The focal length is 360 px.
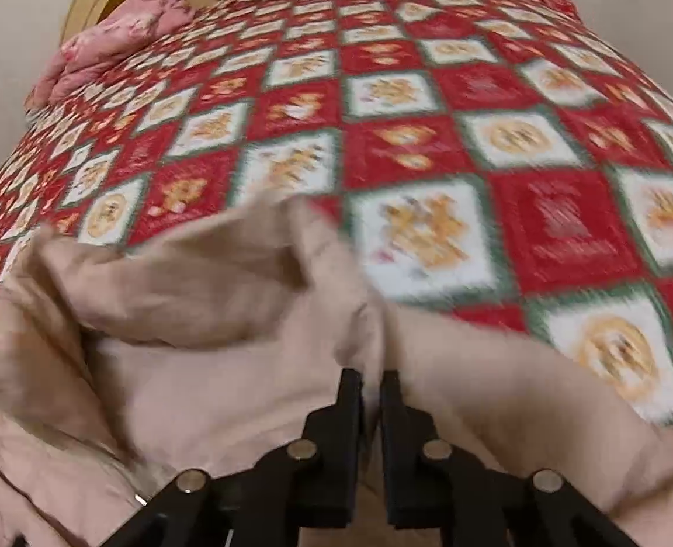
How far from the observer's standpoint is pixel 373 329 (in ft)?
0.448

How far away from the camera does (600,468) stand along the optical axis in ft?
0.308

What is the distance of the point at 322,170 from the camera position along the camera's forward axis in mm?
252

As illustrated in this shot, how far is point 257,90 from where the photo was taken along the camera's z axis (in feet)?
1.168

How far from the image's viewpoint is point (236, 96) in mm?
357

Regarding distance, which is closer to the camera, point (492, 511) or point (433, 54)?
point (492, 511)

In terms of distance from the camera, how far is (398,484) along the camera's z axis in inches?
2.63

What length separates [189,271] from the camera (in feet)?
0.510

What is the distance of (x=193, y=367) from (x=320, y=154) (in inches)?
7.10

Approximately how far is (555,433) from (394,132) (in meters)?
0.236

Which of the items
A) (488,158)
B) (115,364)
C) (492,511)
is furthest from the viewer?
(488,158)

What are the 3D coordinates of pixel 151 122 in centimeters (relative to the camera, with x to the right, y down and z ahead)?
(-23.9, -19.3, 38.4)

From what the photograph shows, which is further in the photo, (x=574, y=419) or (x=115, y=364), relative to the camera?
(x=115, y=364)

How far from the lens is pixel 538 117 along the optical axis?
0.811 feet

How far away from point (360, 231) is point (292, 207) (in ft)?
0.194

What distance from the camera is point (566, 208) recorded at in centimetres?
19.0

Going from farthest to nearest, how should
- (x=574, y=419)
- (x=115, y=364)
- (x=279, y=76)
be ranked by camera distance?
(x=279, y=76), (x=115, y=364), (x=574, y=419)

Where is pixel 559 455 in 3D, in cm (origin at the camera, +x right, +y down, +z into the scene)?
(8.5, 7.0, 10.4)

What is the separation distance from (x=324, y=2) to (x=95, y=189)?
1.953ft

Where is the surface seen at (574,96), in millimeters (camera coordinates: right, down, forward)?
(221, -174, 255)

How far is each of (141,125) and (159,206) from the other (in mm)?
208

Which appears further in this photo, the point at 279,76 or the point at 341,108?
the point at 279,76

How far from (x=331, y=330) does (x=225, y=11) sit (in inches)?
40.42
